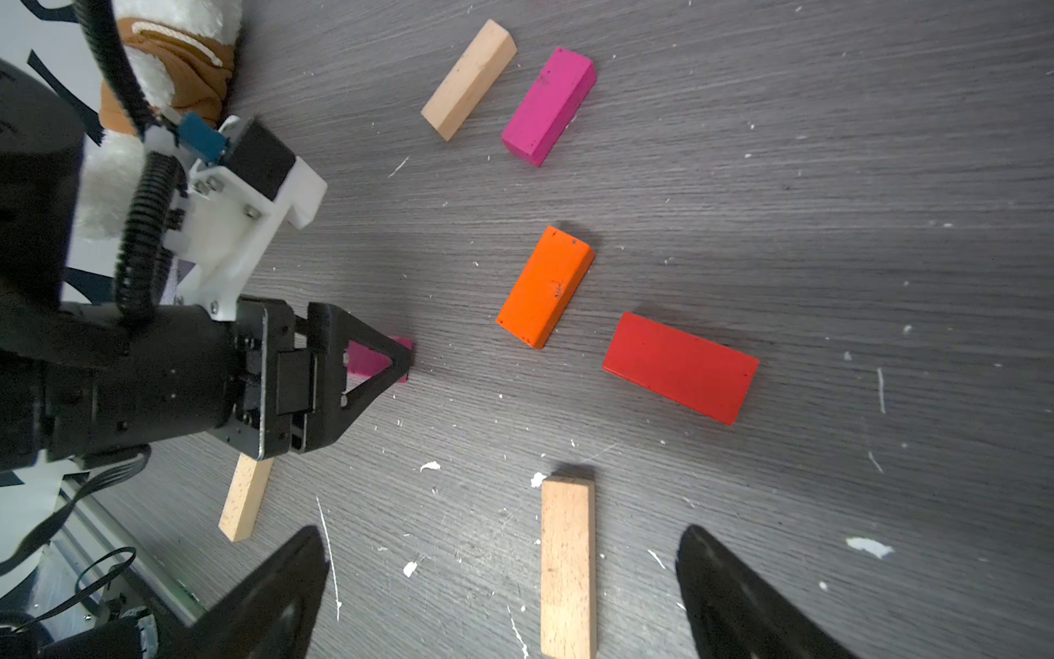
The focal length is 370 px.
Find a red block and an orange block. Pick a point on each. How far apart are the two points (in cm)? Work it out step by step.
Red block: pixel (681, 367), depth ≈ 16.8 cm
Orange block: pixel (545, 284), depth ≈ 20.5 cm
Difference across the image ≈ 7.1 cm
Depth difference = 20.5 − 16.8 = 3.7 cm
Total distance = √(difference across the image² + depth difference²) = √(7.1² + 3.7²) = 8.0 cm
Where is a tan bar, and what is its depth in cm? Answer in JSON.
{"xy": [568, 564], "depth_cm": 17.7}
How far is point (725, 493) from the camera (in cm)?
16.5
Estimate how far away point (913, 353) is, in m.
0.145
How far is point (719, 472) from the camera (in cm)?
16.8
